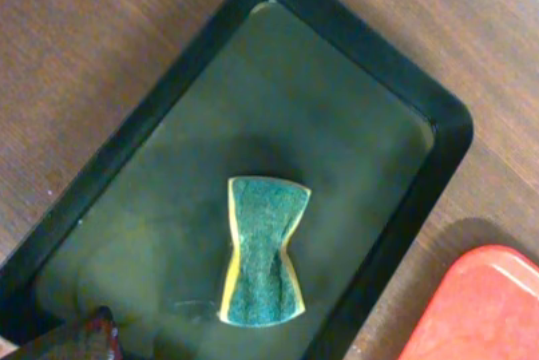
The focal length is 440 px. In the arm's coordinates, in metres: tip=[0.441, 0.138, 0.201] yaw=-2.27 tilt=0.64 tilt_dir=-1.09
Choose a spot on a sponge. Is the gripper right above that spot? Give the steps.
Sponge: at (261, 296)
Spot straight below the gripper: (252, 264)
Gap right in the image ~ 0.006 m
Gap up in the image ~ -0.020 m
Image right, in the arm's axes = (cos(yaw), sin(yaw)) = (cos(-2.27), sin(-2.27)) = (-0.644, -0.765)
Image up, in the arm's axes = (-sin(yaw), cos(yaw)) = (0.765, -0.644)
Move = gap right * image right + gap up * image up = 0.006 * (-0.644, -0.765) + (-0.020) * (0.765, -0.644) = (-0.019, 0.008) m
Target = tip + move = (0.441, 0.138) + (-0.019, 0.008) = (0.422, 0.146) m
Length of the move = sqrt((-0.019)**2 + 0.008**2) = 0.021 m
Lined up (within 0.02 m)? 0.021 >= 0.02, so no
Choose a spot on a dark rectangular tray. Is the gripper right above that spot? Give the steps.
Dark rectangular tray: at (288, 99)
Spot straight below the gripper: (252, 264)
Gap right in the image ~ 0.024 m
Gap up in the image ~ 0.116 m
Image right, in the arm's axes = (cos(yaw), sin(yaw)) = (cos(-2.27), sin(-2.27)) = (-0.644, -0.765)
Image up, in the arm's axes = (-sin(yaw), cos(yaw)) = (0.765, -0.644)
Move = gap right * image right + gap up * image up = 0.024 * (-0.644, -0.765) + 0.116 * (0.765, -0.644) = (0.073, -0.093) m
Target = tip + move = (0.441, 0.138) + (0.073, -0.093) = (0.514, 0.045) m
Length of the move = sqrt(0.073**2 + (-0.093)**2) = 0.118 m
Lined up (within 0.02 m)? 0.118 >= 0.02, so no
